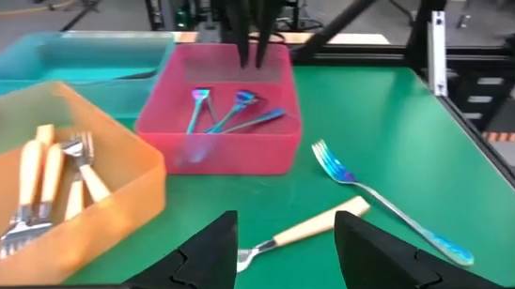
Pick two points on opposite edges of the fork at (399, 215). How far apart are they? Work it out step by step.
Physical size ≈ 20.4 cm
Edge pixels: (312, 148), (466, 266)
Size in pixels = √((466 − 312)² + (266 − 148)²) = 194 px
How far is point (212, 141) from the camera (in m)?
0.33
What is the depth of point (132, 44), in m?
0.55
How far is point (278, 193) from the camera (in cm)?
35.4
